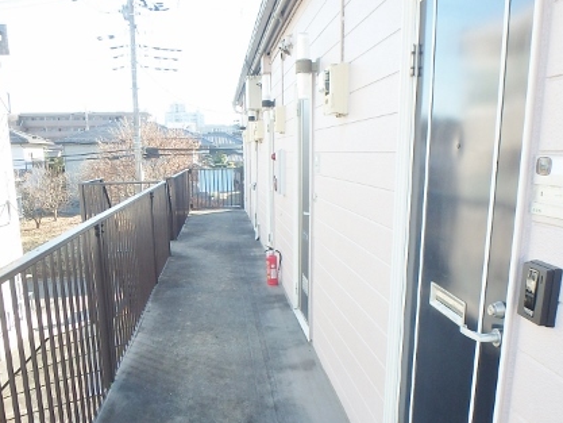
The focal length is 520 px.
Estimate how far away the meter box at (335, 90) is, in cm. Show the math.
Edge pixels: (335, 63), (335, 116)
Physical span ~ 28.4 cm
Span in pixels = 116 - 63 = 53 px
Distance = focal length * physical span / span in pixels = 520 * 28.4 / 53 = 278.6 cm
